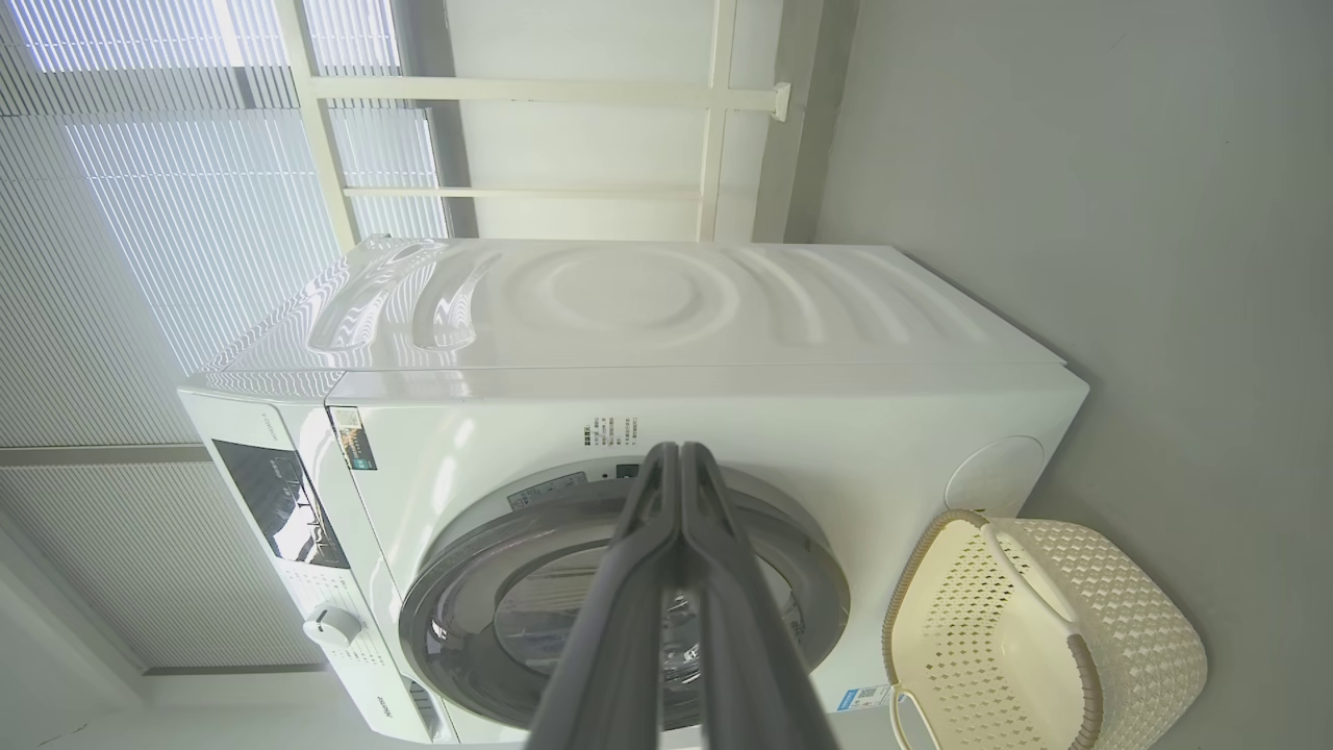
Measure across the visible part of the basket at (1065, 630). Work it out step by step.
True size ≈ 31.0 cm
Edge pixels: (884, 630), (1193, 630)
Size in pixels = 1193 - 884 = 309 px
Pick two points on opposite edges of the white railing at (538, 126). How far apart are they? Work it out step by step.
True size ≈ 94.3 cm
Edge pixels: (304, 126), (725, 126)
Size in pixels = 725 - 304 = 421 px
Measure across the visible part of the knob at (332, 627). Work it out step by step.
True size ≈ 5.7 cm
Edge pixels: (308, 616), (353, 638)
Size in pixels = sqrt((353 - 308)^2 + (638 - 616)^2) = 50 px
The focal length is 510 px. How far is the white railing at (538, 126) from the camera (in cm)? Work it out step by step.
Distance from the camera = focal length * true size / size in pixels = 510 * 94.3 / 421 = 114.2 cm
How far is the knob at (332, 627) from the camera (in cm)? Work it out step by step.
Distance from the camera = focal length * true size / size in pixels = 510 * 5.7 / 50 = 58.1 cm
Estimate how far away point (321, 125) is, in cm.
111.1
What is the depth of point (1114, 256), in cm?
48.0
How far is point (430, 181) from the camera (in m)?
1.287
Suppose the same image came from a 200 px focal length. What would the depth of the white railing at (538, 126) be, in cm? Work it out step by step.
Distance from the camera = focal length * true size / size in pixels = 200 * 94.3 / 421 = 44.8 cm
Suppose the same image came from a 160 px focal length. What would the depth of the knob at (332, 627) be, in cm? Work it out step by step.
Distance from the camera = focal length * true size / size in pixels = 160 * 5.7 / 50 = 18.2 cm
